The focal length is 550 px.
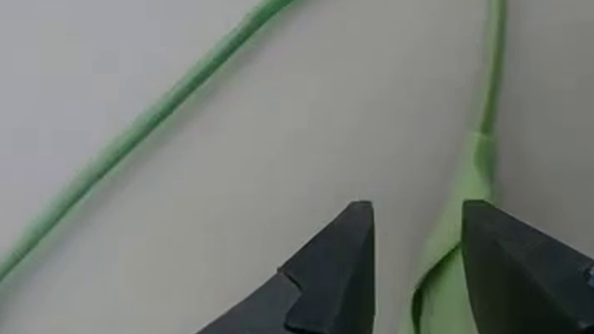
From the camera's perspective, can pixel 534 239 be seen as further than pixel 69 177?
No

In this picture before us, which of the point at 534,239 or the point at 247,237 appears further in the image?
the point at 247,237

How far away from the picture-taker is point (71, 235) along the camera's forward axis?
163mm

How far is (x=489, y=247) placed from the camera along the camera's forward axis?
8.6 centimetres

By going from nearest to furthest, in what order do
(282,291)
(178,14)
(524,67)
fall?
(282,291), (524,67), (178,14)

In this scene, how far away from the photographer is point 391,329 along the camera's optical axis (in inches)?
5.60

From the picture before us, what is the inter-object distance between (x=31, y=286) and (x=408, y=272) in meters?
0.11

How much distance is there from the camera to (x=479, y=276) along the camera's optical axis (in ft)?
0.30

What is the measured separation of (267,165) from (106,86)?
0.05 metres

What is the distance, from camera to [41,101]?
16.4 cm

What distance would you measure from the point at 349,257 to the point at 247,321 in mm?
21

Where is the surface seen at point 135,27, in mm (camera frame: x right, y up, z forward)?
(-44, 39, 155)

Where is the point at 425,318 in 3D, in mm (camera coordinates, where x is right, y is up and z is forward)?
(31, -36, 130)

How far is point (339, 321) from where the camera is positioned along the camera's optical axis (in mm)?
64

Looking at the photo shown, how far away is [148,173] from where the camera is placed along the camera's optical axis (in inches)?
6.16

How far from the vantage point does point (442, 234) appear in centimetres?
13.3

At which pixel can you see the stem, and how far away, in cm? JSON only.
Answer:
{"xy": [195, 69], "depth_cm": 14.9}

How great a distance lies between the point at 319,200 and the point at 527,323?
3.10 inches

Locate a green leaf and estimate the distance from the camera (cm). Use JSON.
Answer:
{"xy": [420, 326], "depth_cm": 13.1}
